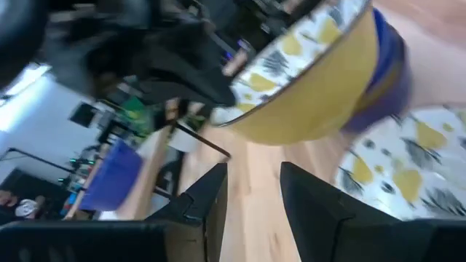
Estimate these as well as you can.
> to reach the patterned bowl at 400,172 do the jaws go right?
yes
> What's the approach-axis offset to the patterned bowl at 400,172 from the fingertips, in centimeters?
7.2 cm
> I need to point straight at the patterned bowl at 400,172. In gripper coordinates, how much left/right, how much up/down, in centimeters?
right by 12.5 cm; down by 3.9 cm
